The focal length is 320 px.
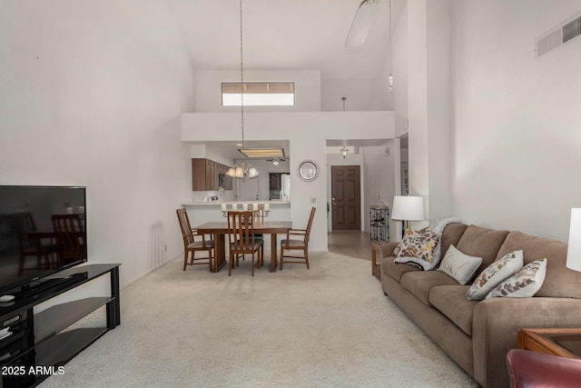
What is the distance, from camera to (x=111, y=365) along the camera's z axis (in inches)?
90.8

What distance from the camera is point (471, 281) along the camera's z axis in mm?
2787

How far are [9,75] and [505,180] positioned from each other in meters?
4.44

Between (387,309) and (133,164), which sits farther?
(133,164)

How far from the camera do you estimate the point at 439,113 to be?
4.23 m

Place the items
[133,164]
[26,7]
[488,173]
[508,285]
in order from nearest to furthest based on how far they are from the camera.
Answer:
[508,285] → [26,7] → [488,173] → [133,164]

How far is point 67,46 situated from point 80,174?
1.23 meters

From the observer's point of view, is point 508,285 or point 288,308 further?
point 288,308

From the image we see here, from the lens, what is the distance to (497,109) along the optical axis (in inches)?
130

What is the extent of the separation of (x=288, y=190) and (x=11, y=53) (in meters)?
8.96

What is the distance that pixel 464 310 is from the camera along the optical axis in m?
2.12

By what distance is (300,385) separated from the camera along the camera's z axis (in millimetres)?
2039

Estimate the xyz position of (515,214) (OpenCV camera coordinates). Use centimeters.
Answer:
(215, 20, 307)

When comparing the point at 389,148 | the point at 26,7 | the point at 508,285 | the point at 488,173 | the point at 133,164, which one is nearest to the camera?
the point at 508,285

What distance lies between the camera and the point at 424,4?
4254 millimetres

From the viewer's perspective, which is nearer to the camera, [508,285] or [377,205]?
[508,285]

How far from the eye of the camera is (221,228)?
15.8ft

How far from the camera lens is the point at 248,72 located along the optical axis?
23.5 ft

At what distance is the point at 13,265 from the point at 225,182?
695 centimetres

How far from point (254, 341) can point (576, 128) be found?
2989mm

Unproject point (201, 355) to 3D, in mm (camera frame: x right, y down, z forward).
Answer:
(-676, 1222, 2426)

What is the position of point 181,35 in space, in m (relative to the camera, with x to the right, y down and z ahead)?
(-2.13, -3.08, 6.25)

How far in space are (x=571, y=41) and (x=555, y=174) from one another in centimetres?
102
